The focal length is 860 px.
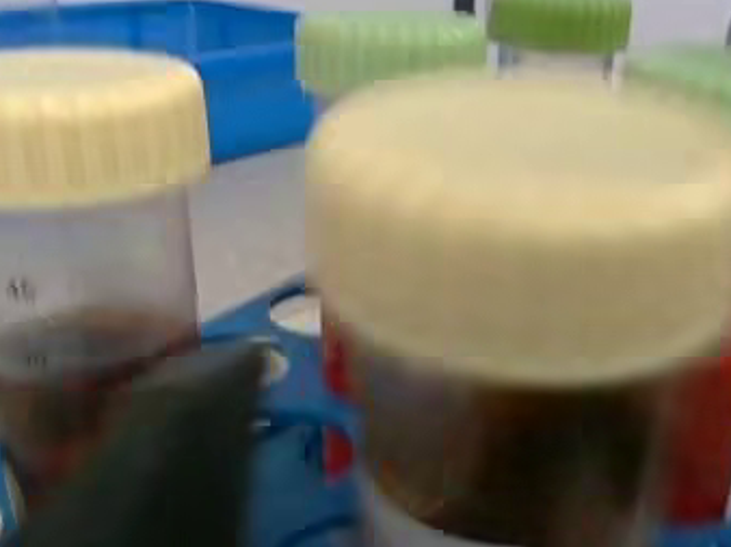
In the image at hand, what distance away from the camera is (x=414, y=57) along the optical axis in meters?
0.149

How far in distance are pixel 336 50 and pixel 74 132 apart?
2.52 inches

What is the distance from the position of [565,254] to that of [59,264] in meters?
0.064

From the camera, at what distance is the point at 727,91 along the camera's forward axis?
0.119 metres

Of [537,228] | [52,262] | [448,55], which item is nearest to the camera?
[537,228]

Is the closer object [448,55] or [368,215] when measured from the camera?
[368,215]

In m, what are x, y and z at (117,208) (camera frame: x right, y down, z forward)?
(-0.029, -0.008, 0.103)

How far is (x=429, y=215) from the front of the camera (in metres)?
0.071

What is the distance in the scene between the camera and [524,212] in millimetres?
68

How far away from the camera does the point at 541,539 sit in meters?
0.081

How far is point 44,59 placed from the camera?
117mm

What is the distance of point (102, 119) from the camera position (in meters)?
0.102

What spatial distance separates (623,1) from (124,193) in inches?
5.64

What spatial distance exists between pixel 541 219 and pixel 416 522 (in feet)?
0.117

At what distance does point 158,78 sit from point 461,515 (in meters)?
0.065

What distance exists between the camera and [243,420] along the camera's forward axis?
98 millimetres

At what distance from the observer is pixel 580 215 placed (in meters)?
0.068

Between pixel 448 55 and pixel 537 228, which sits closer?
pixel 537 228

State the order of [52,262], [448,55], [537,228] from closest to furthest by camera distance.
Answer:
[537,228]
[52,262]
[448,55]

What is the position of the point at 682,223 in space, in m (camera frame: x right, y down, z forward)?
(0.026, -0.004, 0.067)

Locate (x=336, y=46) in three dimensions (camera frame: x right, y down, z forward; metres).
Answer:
(-0.005, -0.040, 0.153)

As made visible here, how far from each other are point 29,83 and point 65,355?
0.033m
